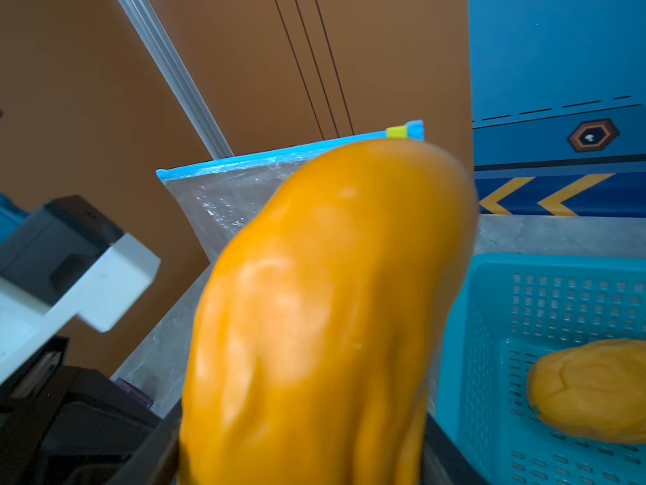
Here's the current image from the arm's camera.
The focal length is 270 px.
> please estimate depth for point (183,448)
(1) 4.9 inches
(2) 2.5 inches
2
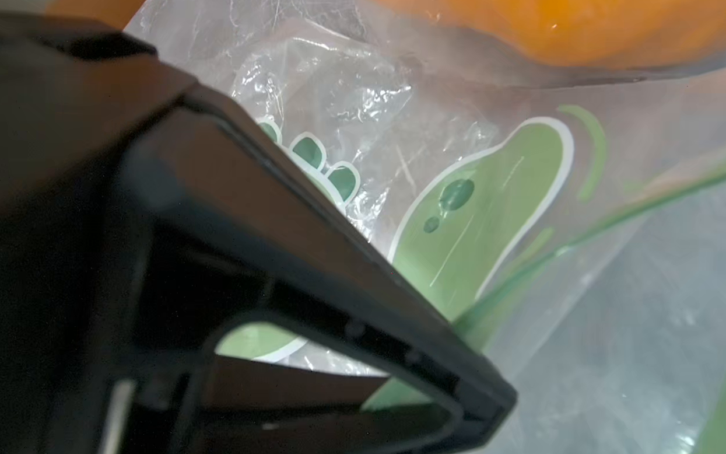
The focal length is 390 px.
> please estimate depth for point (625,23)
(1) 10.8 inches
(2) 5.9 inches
2
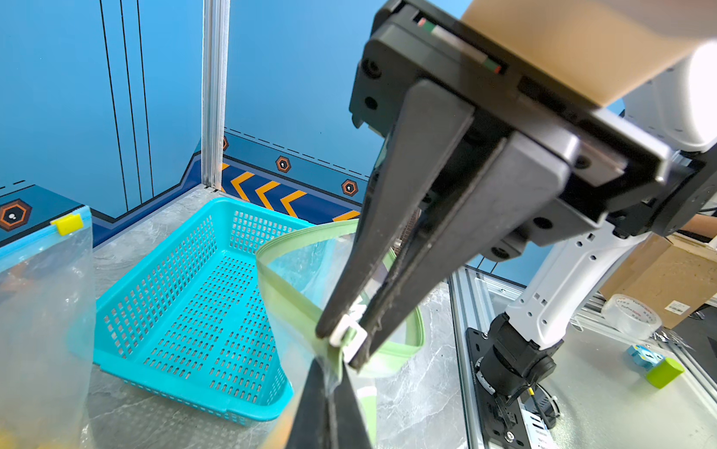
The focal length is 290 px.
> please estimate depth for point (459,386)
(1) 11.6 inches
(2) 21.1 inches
2
